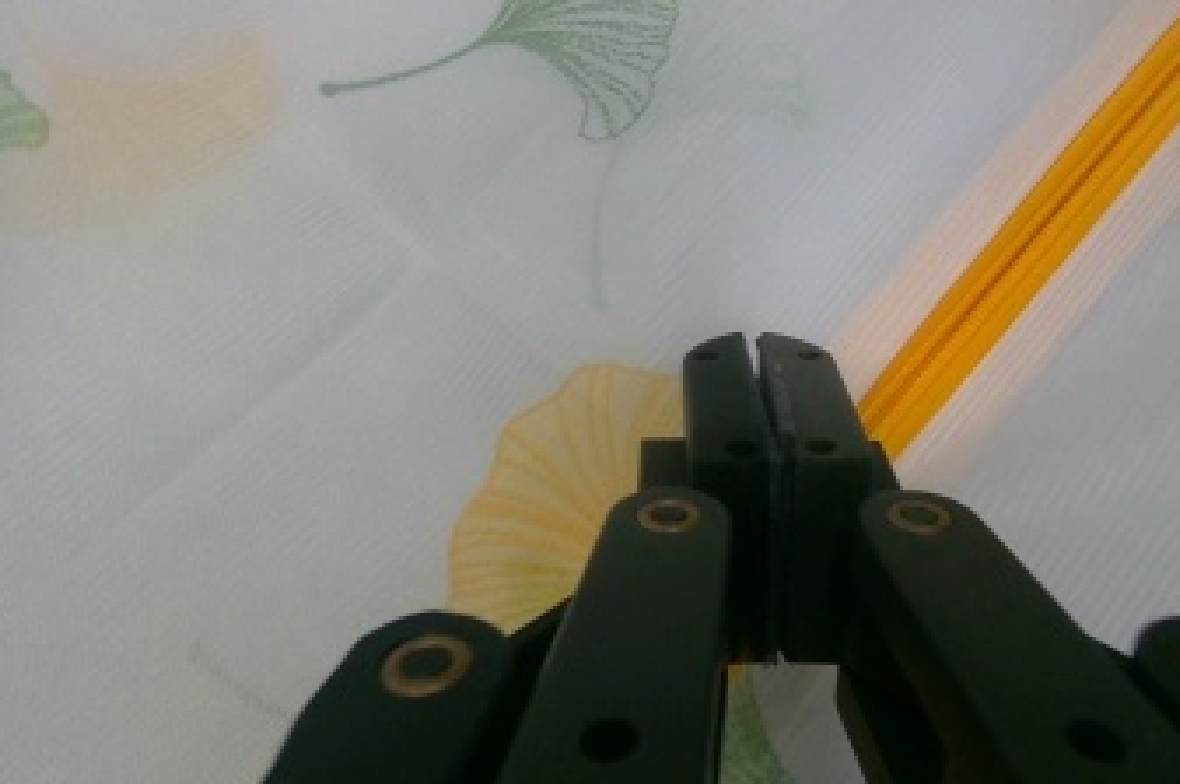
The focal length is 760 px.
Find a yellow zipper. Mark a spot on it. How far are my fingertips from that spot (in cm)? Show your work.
Where the fingertips would meet: at (768, 434), depth ≈ 11.2 cm
Yellow zipper: at (940, 369), depth ≈ 11.5 cm
Ahead = object depth - fingertip depth = 11.5 - 11.2 = 0.3 cm
Right of the fingertips ≈ 2.6 cm
Down from the fingertips ≈ -1.0 cm
Distance = sqrt(ahead^2 + right^2 + down^2) = sqrt(0.3^2 + 2.6^2 + (-1.0)^2) = 2.8 cm
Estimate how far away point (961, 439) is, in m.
0.11
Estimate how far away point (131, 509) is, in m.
0.11
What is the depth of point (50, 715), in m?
0.10
